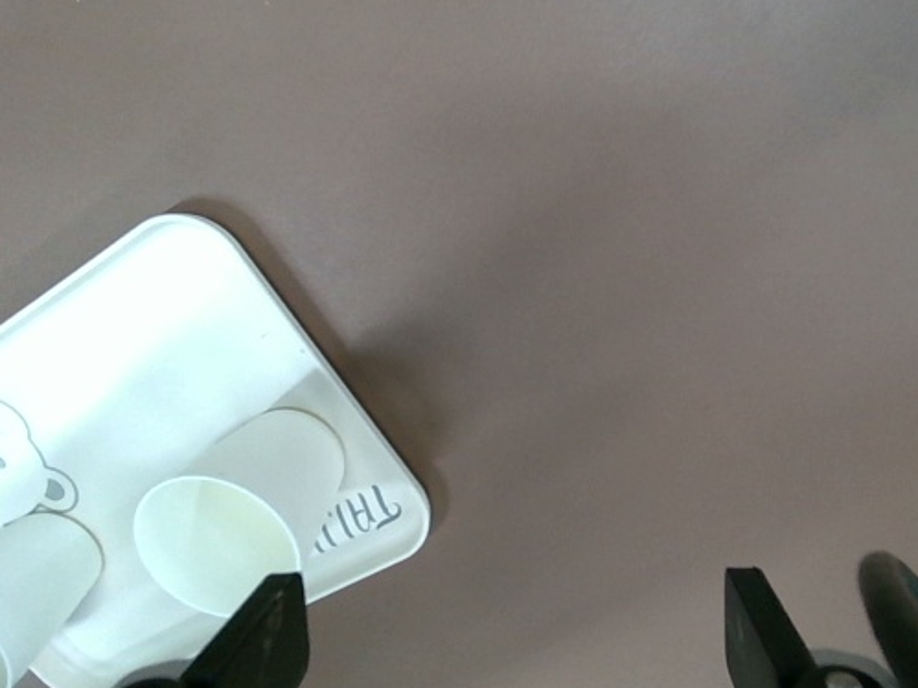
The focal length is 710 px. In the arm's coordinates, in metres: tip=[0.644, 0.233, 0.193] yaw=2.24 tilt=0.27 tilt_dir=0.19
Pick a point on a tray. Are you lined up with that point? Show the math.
Tray: at (166, 344)
Where the gripper would land: (584, 305)
Error right in the image ≈ -0.219 m
Error up in the image ≈ -0.025 m
Image right, in the arm's axes = (cos(yaw), sin(yaw)) = (cos(2.24), sin(2.24)) = (-0.620, 0.784)
Image up, in the arm's axes = (-sin(yaw), cos(yaw)) = (-0.784, -0.620)
Move = error right · image right + error up · image up = -0.219 · (-0.620, 0.784) + (-0.025) · (-0.784, -0.620) = (0.155, -0.156) m
Goal = tip + move = (0.644, 0.233) + (0.155, -0.156) = (0.799, 0.077) m
Length of the move = √(0.155² + (-0.156)²) = 0.220 m
Lined up (within 0.02 m)? 0.220 ≥ 0.02, so no
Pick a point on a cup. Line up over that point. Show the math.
Cup: at (232, 521)
Where the gripper would land: (584, 305)
Error right in the image ≈ -0.168 m
Error up in the image ≈ -0.098 m
Image right, in the arm's axes = (cos(yaw), sin(yaw)) = (cos(2.24), sin(2.24)) = (-0.620, 0.784)
Image up, in the arm's axes = (-sin(yaw), cos(yaw)) = (-0.784, -0.620)
Move = error right · image right + error up · image up = -0.168 · (-0.620, 0.784) + (-0.098) · (-0.784, -0.620) = (0.181, -0.071) m
Goal = tip + move = (0.644, 0.233) + (0.181, -0.071) = (0.825, 0.162) m
Length of the move = √(0.181² + (-0.071)²) = 0.194 m
Lined up to begin with (within 0.02 m)? 0.194 ≥ 0.02, so no
